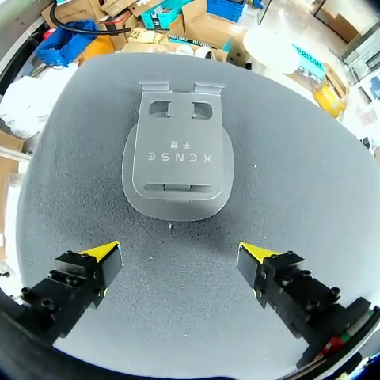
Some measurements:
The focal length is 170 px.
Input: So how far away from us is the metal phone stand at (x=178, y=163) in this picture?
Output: 10.3 cm
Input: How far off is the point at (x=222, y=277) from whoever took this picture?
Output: 11.9 cm
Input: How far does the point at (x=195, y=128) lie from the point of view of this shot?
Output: 10.6 cm
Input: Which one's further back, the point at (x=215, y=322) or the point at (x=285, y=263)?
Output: the point at (x=215, y=322)
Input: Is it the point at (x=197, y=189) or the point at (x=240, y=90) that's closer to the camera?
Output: the point at (x=197, y=189)
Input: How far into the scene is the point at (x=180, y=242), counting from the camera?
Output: 11.9 cm
